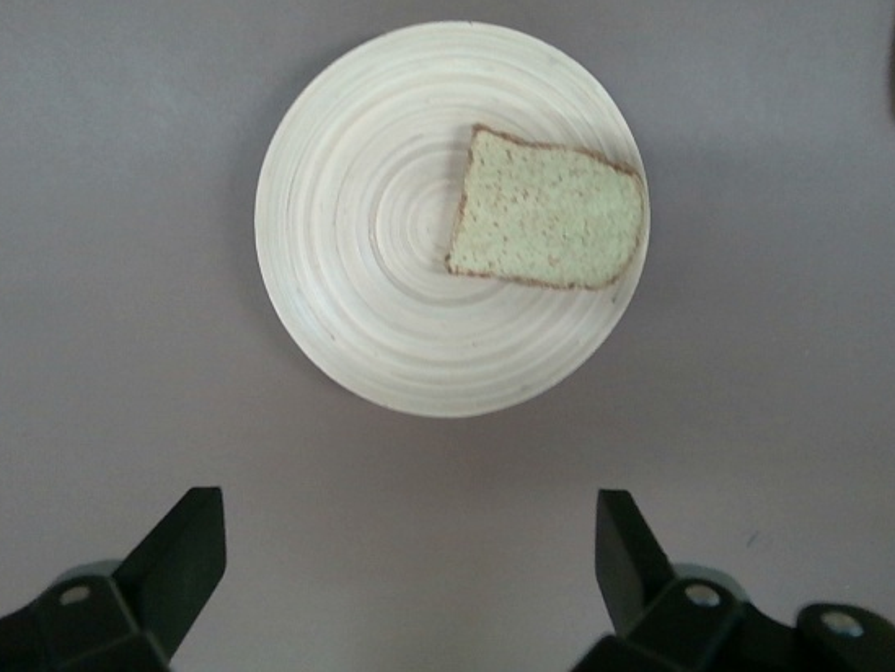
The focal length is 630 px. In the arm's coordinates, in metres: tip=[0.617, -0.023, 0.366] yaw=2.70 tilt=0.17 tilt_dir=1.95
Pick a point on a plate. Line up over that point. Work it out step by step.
Plate: pixel (359, 183)
Spot straight below the gripper: (380, 277)
Gap right in the image: about -0.013 m
Gap up in the image: about 0.076 m
Image right, in the arm's axes = (cos(yaw), sin(yaw)) = (cos(2.70), sin(2.70)) = (-0.904, 0.427)
Image up, in the arm's axes = (-sin(yaw), cos(yaw)) = (-0.427, -0.904)
Move = gap right * image right + gap up * image up = -0.013 * (-0.904, 0.427) + 0.076 * (-0.427, -0.904) = (-0.021, -0.074) m
Target = tip + move = (0.617, -0.023) + (-0.021, -0.074) = (0.596, -0.097) m
Length of the move = sqrt((-0.021)^2 + (-0.074)^2) = 0.077 m
Lined up before the move (within 0.02 m)? 0.077 >= 0.02, so no
